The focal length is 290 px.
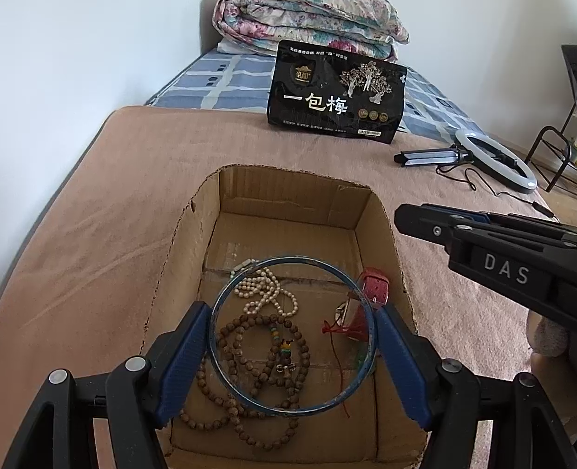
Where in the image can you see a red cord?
(328, 329)

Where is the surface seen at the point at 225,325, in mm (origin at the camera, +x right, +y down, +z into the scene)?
(-52, 75, 225)

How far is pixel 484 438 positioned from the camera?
6.55 inches

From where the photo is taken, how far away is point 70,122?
317 millimetres

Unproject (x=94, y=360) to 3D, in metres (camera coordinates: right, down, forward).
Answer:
(-0.161, 0.104, 0.181)

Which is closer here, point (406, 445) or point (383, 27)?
point (406, 445)

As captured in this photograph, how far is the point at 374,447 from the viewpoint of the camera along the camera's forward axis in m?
0.17

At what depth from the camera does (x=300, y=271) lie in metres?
0.27

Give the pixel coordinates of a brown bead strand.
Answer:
(262, 358)

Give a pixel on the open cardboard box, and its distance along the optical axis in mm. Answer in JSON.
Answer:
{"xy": [179, 265], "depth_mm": 208}

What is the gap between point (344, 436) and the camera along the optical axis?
17.2cm

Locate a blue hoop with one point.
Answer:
[290,335]

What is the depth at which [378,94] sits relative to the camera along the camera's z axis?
17.47 inches

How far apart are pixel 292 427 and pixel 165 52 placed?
826 mm

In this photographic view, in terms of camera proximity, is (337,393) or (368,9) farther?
(368,9)

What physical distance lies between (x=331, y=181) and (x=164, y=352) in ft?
0.78

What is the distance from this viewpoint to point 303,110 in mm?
441

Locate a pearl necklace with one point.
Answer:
(267, 290)

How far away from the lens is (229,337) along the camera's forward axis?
0.705 ft

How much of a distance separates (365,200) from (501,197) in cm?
37.8

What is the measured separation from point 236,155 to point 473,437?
40.9 cm

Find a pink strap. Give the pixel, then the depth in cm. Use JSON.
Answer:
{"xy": [376, 287], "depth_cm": 20.4}

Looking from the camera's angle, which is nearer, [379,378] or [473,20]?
[379,378]
